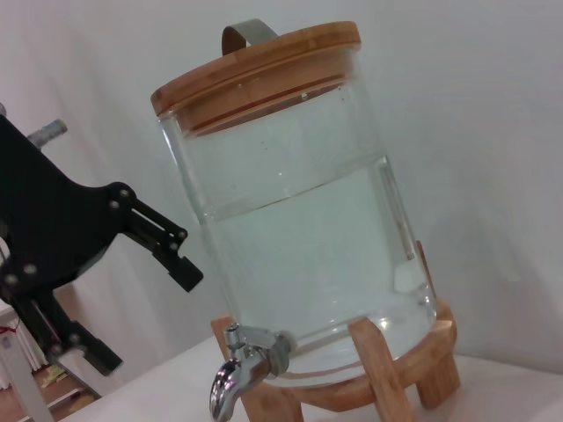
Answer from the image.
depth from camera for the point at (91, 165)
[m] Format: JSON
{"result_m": 1.257}

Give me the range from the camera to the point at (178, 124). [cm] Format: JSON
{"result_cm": 36.4}

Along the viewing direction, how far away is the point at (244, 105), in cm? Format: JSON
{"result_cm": 34.3}

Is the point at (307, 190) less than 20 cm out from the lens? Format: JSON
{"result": false}

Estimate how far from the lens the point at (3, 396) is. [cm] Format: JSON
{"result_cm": 273.2}

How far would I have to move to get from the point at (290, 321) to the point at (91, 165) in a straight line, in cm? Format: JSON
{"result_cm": 101.7}

